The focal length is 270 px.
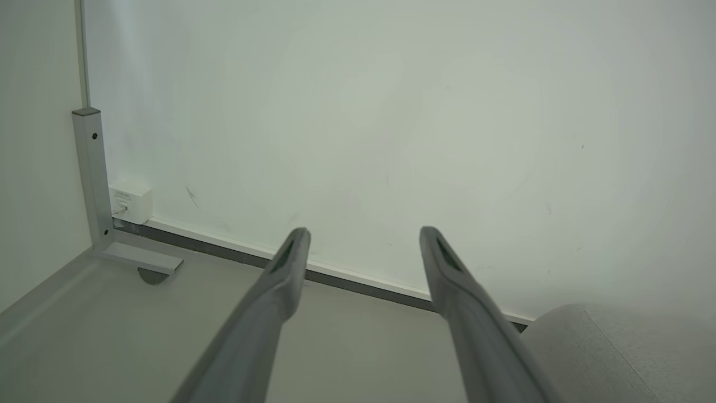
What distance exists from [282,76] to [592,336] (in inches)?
31.39

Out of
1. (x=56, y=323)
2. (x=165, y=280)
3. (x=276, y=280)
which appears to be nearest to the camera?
(x=276, y=280)

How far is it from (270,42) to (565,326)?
832mm

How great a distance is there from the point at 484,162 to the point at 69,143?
0.84 m

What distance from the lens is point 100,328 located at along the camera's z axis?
0.53 m

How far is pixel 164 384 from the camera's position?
0.49m

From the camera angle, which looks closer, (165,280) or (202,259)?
(165,280)

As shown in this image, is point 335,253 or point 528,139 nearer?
point 528,139

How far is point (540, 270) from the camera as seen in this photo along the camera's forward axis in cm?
78.9

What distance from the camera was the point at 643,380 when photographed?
403mm

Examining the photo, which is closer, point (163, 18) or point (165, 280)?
point (163, 18)

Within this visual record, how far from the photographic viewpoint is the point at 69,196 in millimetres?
493

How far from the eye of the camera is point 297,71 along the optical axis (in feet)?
1.85

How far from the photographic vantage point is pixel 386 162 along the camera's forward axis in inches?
25.67

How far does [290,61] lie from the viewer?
558 millimetres

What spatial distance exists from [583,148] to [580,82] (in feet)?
0.50

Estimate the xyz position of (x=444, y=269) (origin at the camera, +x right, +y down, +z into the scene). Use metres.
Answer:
(0.027, 0.018, 0.085)

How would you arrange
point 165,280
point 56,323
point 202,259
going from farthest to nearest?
point 202,259 > point 165,280 > point 56,323

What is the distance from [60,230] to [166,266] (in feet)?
0.65

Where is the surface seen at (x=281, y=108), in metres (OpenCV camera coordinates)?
(-0.169, -0.232, 0.601)

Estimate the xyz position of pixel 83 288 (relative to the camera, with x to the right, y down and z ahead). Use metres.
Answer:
(-0.612, 0.169, 0.579)

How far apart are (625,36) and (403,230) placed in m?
0.62

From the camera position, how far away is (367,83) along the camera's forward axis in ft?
1.88
